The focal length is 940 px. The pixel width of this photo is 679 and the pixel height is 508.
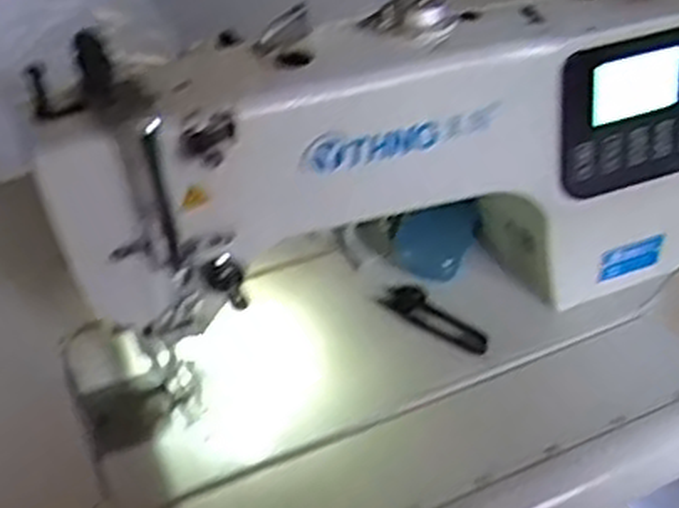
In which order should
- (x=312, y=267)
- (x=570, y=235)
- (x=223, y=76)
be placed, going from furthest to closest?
1. (x=312, y=267)
2. (x=570, y=235)
3. (x=223, y=76)

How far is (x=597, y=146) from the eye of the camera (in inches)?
23.62

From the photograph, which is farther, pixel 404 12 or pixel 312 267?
pixel 312 267

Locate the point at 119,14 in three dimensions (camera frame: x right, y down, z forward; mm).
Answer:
(-428, -472, 1925)

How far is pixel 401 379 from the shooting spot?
2.259 feet

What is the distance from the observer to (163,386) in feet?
2.186

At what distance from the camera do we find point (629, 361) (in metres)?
0.672

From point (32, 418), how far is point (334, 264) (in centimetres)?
25.3

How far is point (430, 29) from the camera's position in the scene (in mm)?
564

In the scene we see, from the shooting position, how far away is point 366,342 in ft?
2.343

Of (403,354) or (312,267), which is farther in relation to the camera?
(312,267)

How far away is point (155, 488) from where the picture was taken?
600 mm

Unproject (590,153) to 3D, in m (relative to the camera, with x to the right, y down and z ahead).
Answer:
(0.164, -0.066, 0.602)

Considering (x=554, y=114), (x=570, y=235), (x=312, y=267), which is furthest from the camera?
(x=312, y=267)

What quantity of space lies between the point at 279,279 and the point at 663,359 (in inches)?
12.25

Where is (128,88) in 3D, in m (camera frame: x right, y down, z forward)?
(-0.107, -0.085, 0.497)

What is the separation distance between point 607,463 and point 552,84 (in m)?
0.249

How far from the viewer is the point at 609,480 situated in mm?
598

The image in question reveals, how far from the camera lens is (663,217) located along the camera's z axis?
681 millimetres

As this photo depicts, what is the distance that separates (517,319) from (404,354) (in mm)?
92

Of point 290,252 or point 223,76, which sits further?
point 290,252

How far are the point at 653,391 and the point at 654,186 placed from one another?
0.147 metres

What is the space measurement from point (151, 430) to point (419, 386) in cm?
18.8
